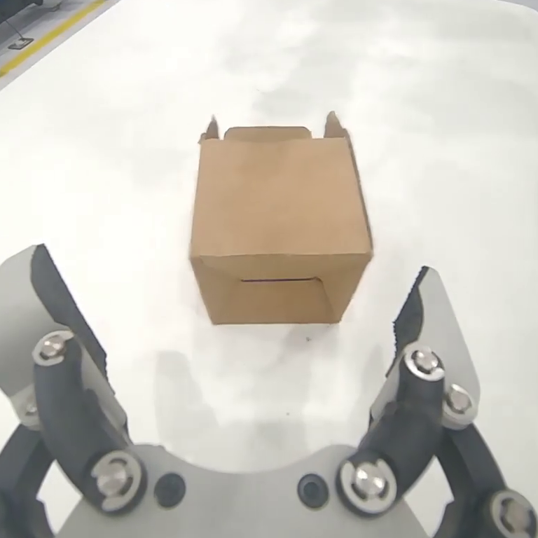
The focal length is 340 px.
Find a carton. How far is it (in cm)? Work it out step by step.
Position in the image: (276, 228)
Edges: (192, 219), (367, 218)
Span in the image = sqrt((367 - 192)^2 + (219 - 218)^2) = 175 px
Physical span: about 8.0 cm
Depth = focal length * physical span / span in the image = 340 * 8.0 / 175 = 15.5 cm
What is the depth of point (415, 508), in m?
0.154
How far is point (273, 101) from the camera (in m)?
0.335
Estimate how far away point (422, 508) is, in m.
0.154
